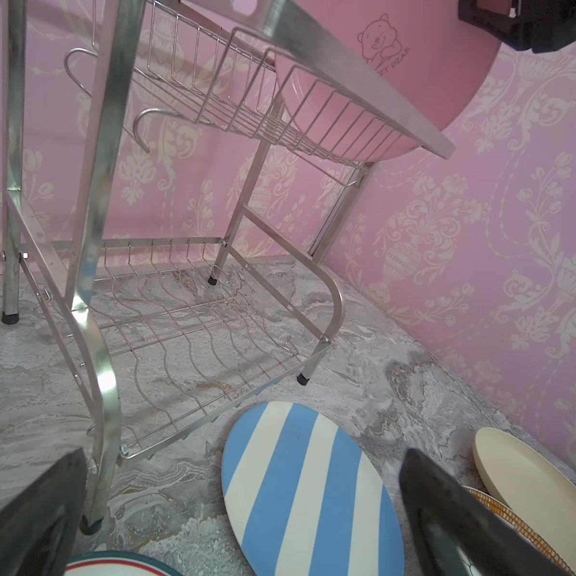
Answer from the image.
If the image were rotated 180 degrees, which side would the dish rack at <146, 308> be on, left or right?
Right

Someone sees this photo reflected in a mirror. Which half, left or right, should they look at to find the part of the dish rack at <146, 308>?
Right

